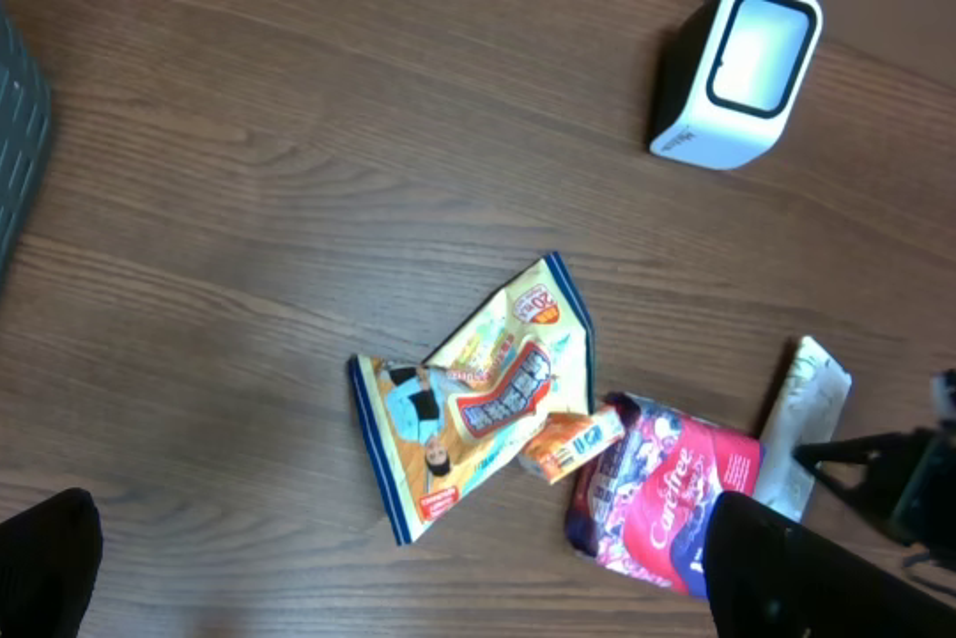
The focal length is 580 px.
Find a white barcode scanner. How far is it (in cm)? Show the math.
Location: (739, 52)
Edges: (662, 59), (795, 92)
Span in pixels = √((795 − 662)² + (92 − 59)²) = 137 px
Actual span ≈ 10.8 cm
Depth = focal length × actual span ÷ span in pixels = 580 × 10.8 ÷ 137 = 45.7 cm
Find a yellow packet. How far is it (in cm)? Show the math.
Location: (452, 410)
Edges: (370, 456), (592, 338)
Span in pixels = √((592 − 370)² + (456 − 338)²) = 251 px
Actual span ≈ 19.6 cm
Depth = focal length × actual span ÷ span in pixels = 580 × 19.6 ÷ 251 = 45.3 cm
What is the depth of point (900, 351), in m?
0.545
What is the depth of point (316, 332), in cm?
45.2
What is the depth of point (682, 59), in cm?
47.4
